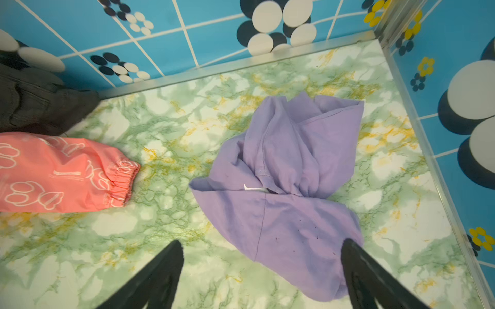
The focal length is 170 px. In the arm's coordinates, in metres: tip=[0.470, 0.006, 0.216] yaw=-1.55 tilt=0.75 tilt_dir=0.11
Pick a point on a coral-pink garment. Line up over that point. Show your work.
Coral-pink garment: at (60, 174)
Where the gripper would land: (265, 221)
Gap right in the picture ≈ -0.362 m
Gap up in the picture ≈ 0.069 m
Picture right, in the arm's axes = (cos(yaw), sin(yaw)) = (cos(-1.55), sin(-1.55)) = (0.021, -1.000)
Picture up, in the arm's axes = (-sin(yaw), cos(yaw)) = (1.000, 0.021)
Move = gap right × picture right + gap up × picture up = -0.362 × (0.021, -1.000) + 0.069 × (1.000, 0.021) = (0.061, 0.363) m
Goal = tip + move = (0.470, 0.006) + (0.061, 0.363) = (0.531, 0.369) m
Length of the move = √(0.061² + 0.363²) = 0.368 m
Lined up to begin with (within 0.02 m)? 0.368 ≥ 0.02, so no
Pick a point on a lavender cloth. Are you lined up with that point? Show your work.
Lavender cloth: at (293, 156)
Where the gripper would land: (265, 221)
Gap right in the picture ≈ 0.040 m
Gap up in the picture ≈ 0.083 m
Picture right, in the arm's axes = (cos(yaw), sin(yaw)) = (cos(-1.55), sin(-1.55)) = (0.021, -1.000)
Picture up, in the arm's axes = (-sin(yaw), cos(yaw)) = (1.000, 0.021)
Move = gap right × picture right + gap up × picture up = 0.040 × (0.021, -1.000) + 0.083 × (1.000, 0.021) = (0.084, -0.038) m
Goal = tip + move = (0.470, 0.006) + (0.084, -0.038) = (0.554, -0.032) m
Length of the move = √(0.084² + (-0.038)²) = 0.092 m
Lined up (within 0.02 m)? 0.092 ≥ 0.02, so no
